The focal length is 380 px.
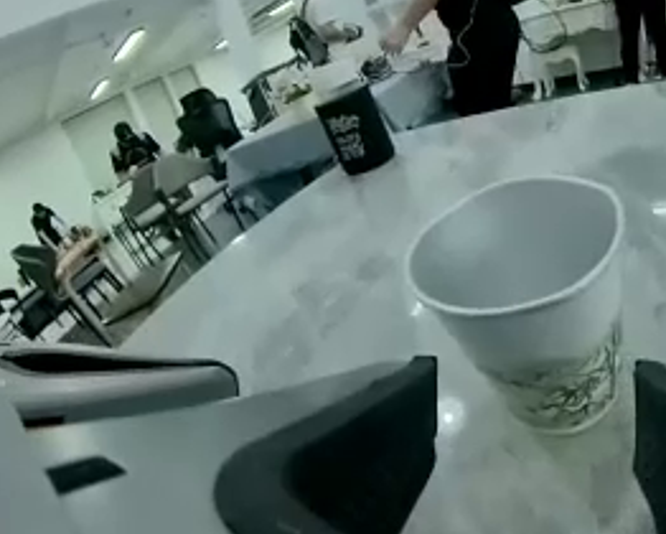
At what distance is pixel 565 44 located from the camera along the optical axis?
2.365m

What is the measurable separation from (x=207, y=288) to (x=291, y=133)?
1021 millimetres

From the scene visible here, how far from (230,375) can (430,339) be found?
0.109m

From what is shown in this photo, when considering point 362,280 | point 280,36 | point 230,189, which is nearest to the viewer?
point 362,280

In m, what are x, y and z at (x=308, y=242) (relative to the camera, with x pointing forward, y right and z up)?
(0.439, -0.026, 0.025)

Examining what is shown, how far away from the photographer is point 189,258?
3.204 meters

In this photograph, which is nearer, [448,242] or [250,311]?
[448,242]

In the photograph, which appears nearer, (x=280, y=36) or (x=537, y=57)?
(x=537, y=57)

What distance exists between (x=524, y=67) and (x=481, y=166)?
10.448 ft

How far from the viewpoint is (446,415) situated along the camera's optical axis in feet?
0.595

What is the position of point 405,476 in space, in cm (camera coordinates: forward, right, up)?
(10.2, 1.5, -5.6)

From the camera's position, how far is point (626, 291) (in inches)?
6.48

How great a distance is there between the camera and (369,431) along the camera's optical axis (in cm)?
9.1

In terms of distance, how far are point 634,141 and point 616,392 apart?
0.274 m

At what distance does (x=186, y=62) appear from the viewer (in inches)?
165.26

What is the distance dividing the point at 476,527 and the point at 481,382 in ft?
0.227

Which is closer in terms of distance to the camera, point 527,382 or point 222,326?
point 527,382

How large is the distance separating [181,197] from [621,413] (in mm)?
3289

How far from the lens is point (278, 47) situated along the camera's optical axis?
440.8cm

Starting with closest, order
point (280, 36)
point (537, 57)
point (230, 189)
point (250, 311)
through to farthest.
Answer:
point (250, 311), point (230, 189), point (537, 57), point (280, 36)

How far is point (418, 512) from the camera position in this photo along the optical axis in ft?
0.502

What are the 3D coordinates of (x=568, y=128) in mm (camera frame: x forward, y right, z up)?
(361, 257, 156)

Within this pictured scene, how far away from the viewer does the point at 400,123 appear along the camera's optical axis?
1.263 metres
